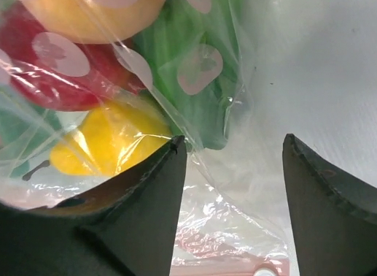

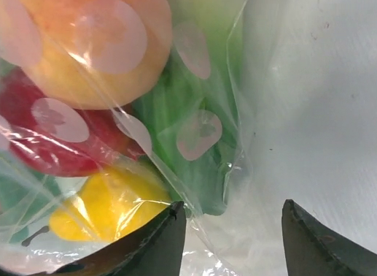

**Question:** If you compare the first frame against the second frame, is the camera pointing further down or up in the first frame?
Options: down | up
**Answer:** down

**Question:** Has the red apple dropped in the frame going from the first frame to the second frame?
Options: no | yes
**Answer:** yes

